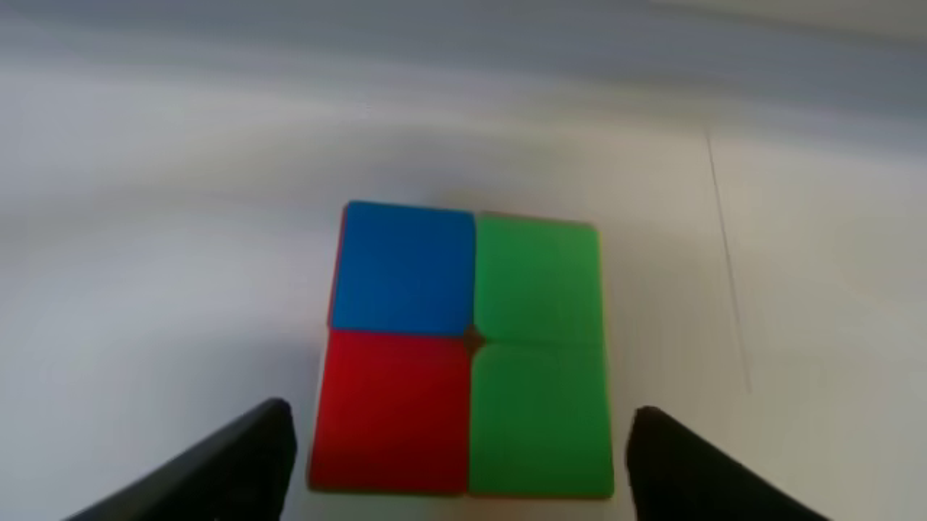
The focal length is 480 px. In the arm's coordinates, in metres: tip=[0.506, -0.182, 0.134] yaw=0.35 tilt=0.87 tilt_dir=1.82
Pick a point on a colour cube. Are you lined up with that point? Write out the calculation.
Colour cube: at (468, 348)
Going straight down, the gripper lands at: (462, 410)
Error right in the image ≈ -0.002 m
Error up in the image ≈ 0.010 m
Image right, in the arm's axes = (cos(yaw), sin(yaw)) = (cos(0.35), sin(0.35)) = (0.939, 0.343)
Image up, in the arm's axes = (-sin(yaw), cos(yaw)) = (-0.343, 0.939)
Move = error right × image right + error up × image up = -0.002 × (0.939, 0.343) + 0.010 × (-0.343, 0.939) = (-0.005, 0.009) m
Target = tip + move = (0.506, -0.182) + (-0.005, 0.009) = (0.501, -0.173) m
Length of the move = √((-0.005)² + 0.009²) = 0.010 m
Lined up (within 0.02 m)? 0.010 < 0.02, so yes
